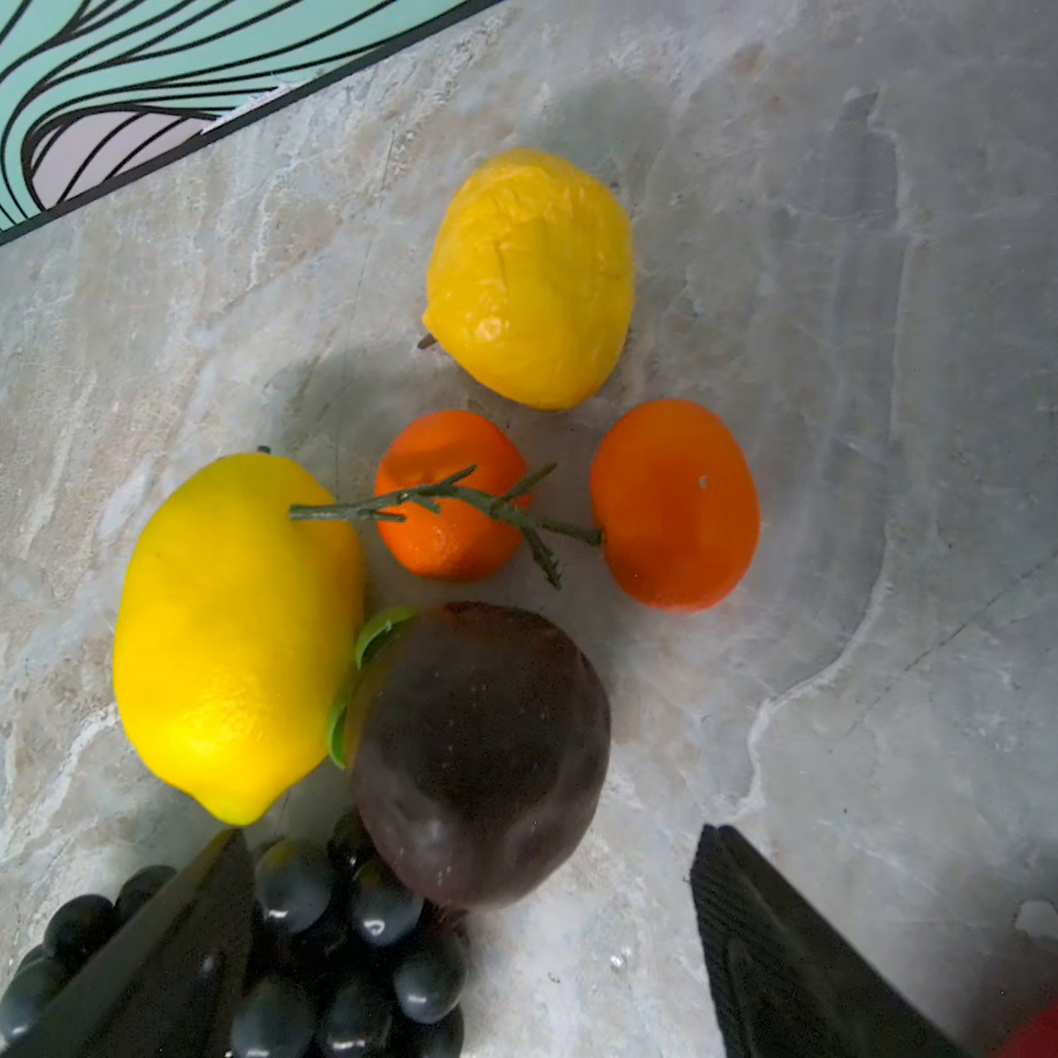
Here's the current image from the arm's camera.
In a frame centered on the yellow lemon at <233, 632> with image x pointing right, is the x coordinate of the dark mangosteen at <480, 751> negative or positive?
A. negative B. positive
Answer: B.
If you widened the canvas to add room next to the yellow lemon at <233, 632> on the side away from the dark mangosteen at <480, 751>, which edge would you extend, right or left?
A. left B. right
Answer: A.
